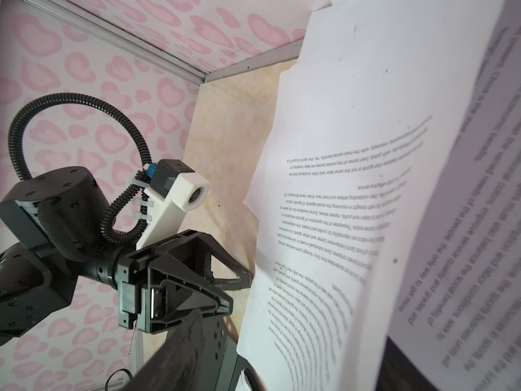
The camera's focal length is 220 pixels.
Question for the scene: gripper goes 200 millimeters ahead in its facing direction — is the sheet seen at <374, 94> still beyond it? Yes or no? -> no
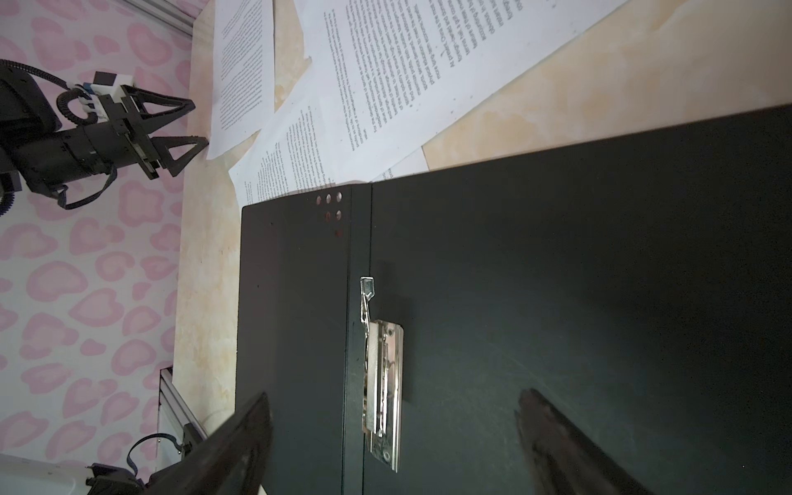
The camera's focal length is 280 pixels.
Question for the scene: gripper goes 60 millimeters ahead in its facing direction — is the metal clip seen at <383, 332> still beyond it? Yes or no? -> yes
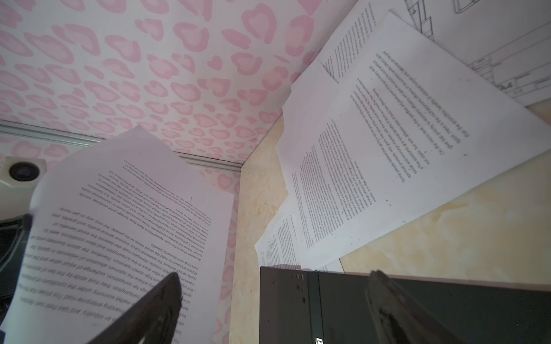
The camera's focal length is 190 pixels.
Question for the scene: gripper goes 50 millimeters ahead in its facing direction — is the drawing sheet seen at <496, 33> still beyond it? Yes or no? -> yes
